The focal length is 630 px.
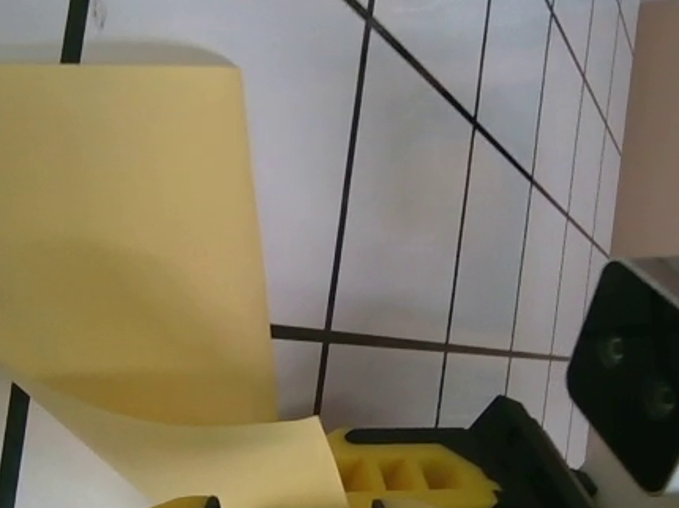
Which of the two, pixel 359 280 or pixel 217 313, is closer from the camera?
pixel 217 313

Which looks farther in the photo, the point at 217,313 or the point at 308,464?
the point at 217,313

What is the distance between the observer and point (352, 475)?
0.150m

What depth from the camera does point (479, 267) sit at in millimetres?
304

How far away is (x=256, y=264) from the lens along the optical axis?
15.9 centimetres

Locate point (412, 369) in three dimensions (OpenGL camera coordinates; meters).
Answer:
(0.029, -0.046, -0.247)

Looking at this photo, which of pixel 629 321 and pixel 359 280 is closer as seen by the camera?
pixel 629 321

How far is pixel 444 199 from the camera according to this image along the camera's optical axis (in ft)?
0.860

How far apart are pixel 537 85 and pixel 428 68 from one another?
0.151 metres

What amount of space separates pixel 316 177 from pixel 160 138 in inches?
2.34

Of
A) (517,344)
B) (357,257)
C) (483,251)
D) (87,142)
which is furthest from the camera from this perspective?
(517,344)

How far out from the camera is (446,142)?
0.852 feet

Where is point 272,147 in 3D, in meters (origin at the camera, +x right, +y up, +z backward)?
(-0.017, 0.027, -0.163)

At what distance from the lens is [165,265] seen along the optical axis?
132mm

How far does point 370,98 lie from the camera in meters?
0.205

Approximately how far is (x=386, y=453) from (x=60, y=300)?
0.087 m

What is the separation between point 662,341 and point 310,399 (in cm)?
9.5

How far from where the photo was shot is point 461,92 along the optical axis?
0.889 feet

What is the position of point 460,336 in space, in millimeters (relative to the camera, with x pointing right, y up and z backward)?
(55, -38, -289)

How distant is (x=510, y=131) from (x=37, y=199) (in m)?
0.271

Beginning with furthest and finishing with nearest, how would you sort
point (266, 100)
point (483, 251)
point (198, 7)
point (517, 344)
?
point (517, 344) > point (483, 251) > point (266, 100) > point (198, 7)

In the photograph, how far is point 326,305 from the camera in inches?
7.42

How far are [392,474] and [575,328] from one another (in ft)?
1.288
